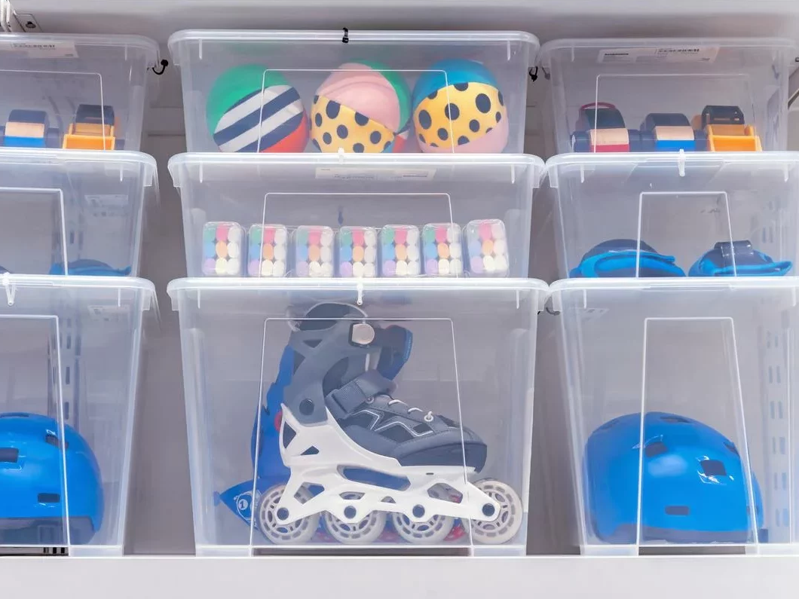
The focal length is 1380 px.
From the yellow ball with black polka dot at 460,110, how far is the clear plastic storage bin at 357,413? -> 35 centimetres
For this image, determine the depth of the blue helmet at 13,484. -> 143 centimetres
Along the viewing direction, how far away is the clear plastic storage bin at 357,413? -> 148 centimetres
